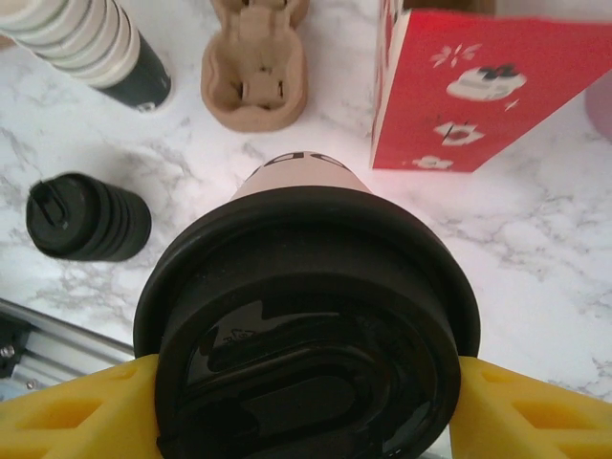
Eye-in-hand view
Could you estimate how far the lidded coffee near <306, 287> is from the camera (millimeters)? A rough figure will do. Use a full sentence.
The camera depth at the lidded coffee near <306, 287> is 71 mm.

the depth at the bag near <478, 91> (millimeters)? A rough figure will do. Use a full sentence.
The z-distance from the camera to the bag near <478, 91> is 220 mm.

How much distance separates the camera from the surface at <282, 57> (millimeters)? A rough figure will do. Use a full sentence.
From the lens, the surface at <282, 57> is about 395 mm away.

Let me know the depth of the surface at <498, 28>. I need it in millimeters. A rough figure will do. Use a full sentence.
The surface at <498, 28> lies at roughly 162 mm from the camera.

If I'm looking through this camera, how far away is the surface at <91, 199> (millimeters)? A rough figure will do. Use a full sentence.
The distance between the lens and the surface at <91, 199> is 360 mm.

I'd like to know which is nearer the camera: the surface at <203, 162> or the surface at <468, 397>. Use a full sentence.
For the surface at <203, 162> versus the surface at <468, 397>, closer to the camera is the surface at <468, 397>.

